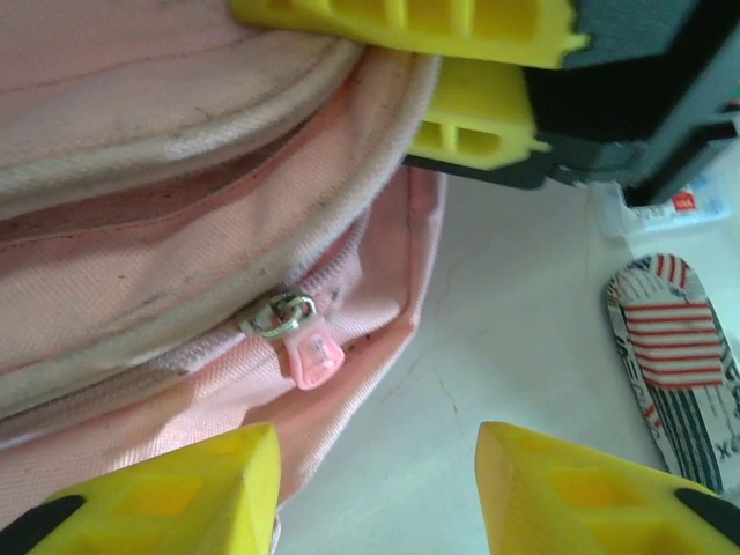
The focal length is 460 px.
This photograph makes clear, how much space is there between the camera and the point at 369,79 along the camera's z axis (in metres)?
0.084

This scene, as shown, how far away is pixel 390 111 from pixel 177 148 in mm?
37

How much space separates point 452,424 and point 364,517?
0.065 m

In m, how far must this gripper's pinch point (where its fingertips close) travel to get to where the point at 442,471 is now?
0.165

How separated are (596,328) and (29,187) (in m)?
0.304

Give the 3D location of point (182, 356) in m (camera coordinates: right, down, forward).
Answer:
(-0.038, 0.017, 0.092)

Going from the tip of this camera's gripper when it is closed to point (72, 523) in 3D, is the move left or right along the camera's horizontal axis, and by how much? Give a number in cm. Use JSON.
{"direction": "left", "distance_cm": 4.0}

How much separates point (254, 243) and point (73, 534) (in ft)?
0.158

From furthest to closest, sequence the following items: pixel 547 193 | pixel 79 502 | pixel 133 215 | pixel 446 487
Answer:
1. pixel 547 193
2. pixel 446 487
3. pixel 133 215
4. pixel 79 502

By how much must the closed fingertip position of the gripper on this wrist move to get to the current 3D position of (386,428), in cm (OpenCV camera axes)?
(0.6, 4.3, 13.6)

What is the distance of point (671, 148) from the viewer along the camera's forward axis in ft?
0.273

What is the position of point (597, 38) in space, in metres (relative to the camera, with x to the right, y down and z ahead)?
(0.031, -0.033, 0.062)

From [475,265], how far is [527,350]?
0.061m

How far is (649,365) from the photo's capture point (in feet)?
0.916

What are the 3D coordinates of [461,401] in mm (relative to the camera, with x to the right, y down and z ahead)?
(50, 70, 249)

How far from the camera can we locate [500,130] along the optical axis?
3.44 inches

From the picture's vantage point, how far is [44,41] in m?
0.091

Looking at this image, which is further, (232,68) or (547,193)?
(547,193)

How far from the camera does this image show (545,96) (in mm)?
85

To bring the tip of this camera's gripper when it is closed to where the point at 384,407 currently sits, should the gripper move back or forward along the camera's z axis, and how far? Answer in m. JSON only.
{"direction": "forward", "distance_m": 0.137}

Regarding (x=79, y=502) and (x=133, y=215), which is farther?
(x=133, y=215)

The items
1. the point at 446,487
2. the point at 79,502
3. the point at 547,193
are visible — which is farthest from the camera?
the point at 547,193

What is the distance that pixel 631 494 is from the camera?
0.211 ft

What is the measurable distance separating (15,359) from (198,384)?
1.45 inches

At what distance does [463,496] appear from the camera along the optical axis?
242 mm

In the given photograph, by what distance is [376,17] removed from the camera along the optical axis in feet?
0.234

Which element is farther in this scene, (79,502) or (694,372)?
(694,372)
